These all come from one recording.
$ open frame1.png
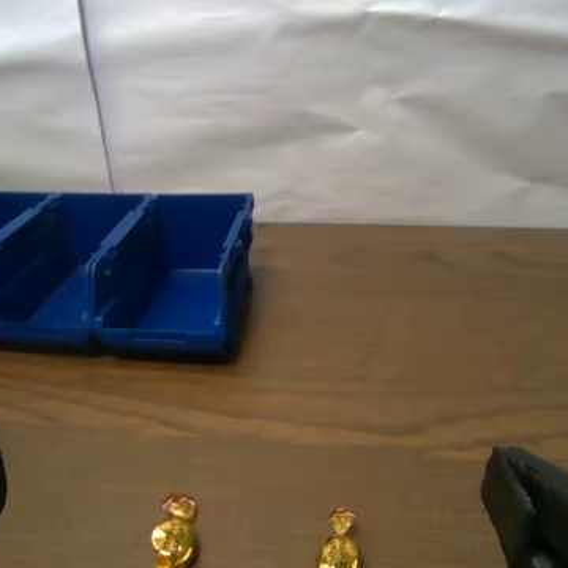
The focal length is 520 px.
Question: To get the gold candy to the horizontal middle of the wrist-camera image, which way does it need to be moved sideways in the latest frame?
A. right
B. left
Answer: A

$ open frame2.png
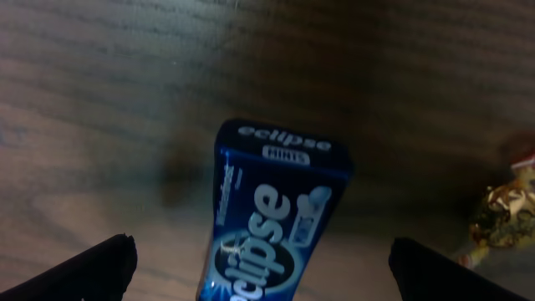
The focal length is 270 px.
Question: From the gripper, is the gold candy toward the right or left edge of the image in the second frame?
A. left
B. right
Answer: B

